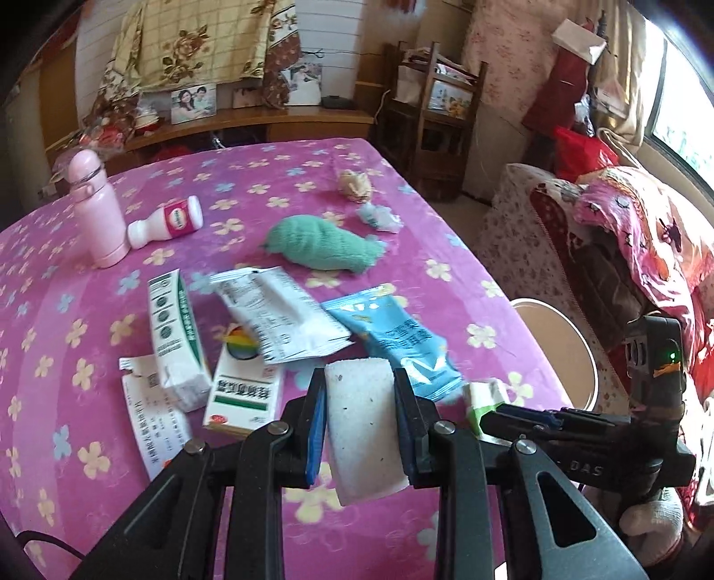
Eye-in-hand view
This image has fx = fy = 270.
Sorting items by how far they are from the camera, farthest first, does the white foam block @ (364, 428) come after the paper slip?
Yes
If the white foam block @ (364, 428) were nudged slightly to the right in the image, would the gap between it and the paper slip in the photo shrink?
No
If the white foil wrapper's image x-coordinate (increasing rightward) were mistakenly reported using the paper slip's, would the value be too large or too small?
Too small
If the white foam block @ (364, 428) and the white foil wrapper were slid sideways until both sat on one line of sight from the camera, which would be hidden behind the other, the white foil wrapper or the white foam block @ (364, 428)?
The white foil wrapper
